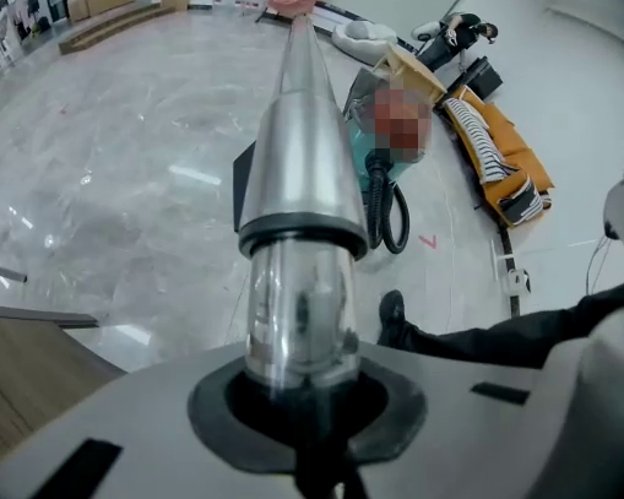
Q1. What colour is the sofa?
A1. Orange

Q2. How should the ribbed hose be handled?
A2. Hold it gently and avoid kinking or yanking it.

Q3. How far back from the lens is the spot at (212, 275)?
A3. 54.3 centimetres.

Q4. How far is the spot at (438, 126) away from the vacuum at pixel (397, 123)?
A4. 208.7 centimetres.

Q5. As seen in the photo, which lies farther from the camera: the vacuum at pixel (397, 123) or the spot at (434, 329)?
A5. The spot at (434, 329).

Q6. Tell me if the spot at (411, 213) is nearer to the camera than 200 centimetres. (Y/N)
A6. Y.

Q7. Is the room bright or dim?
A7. Bright

